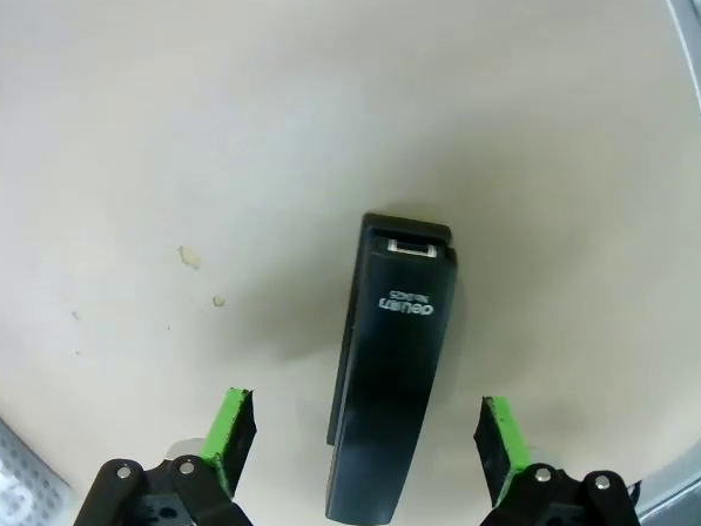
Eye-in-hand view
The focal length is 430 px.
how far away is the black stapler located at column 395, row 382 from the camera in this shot 133mm
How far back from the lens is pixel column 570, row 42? 123mm
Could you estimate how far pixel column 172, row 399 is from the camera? 201mm
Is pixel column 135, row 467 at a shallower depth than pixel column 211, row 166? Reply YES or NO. YES
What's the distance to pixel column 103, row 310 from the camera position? 179mm
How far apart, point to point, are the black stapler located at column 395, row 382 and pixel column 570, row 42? 133mm
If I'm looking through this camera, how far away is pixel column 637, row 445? 212mm
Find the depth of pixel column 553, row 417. 198mm
